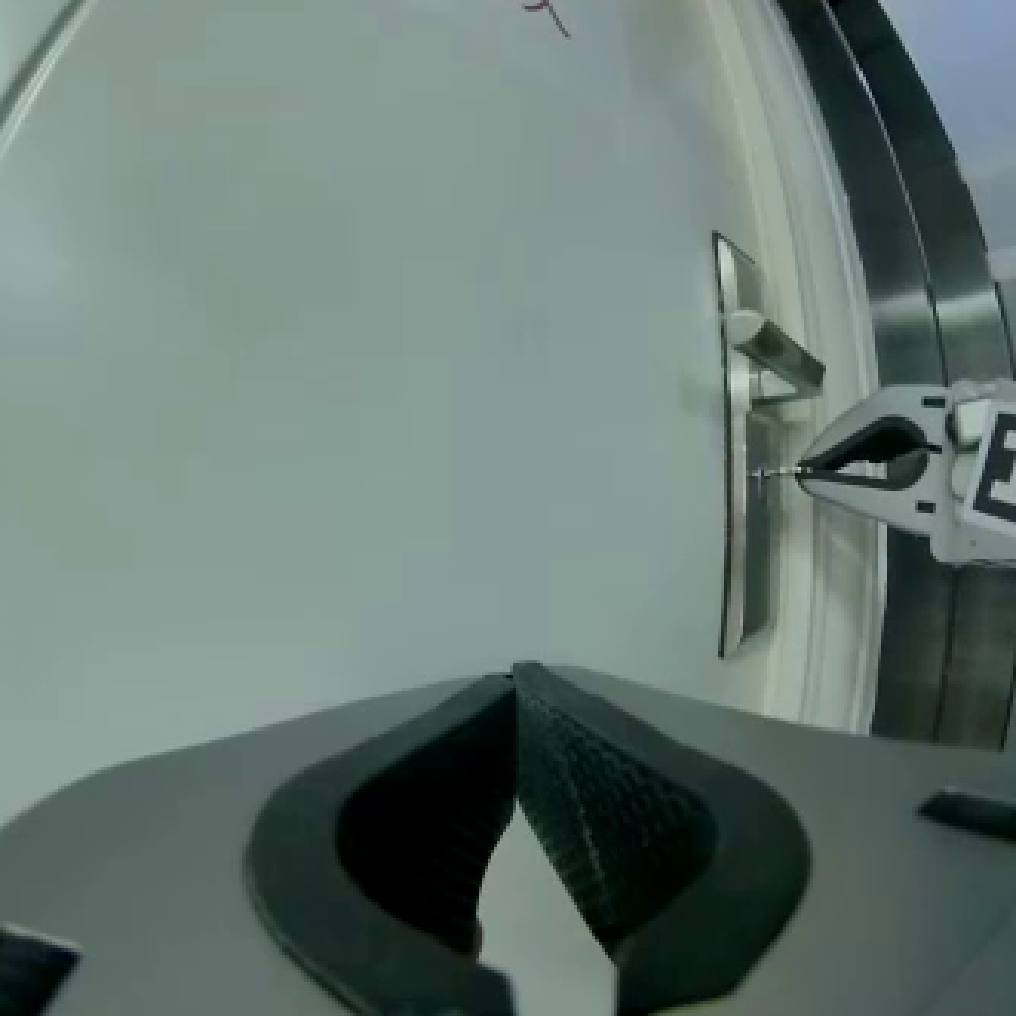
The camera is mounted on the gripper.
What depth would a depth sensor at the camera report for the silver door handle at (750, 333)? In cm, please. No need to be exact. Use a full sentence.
The camera depth at the silver door handle at (750, 333) is 23cm.

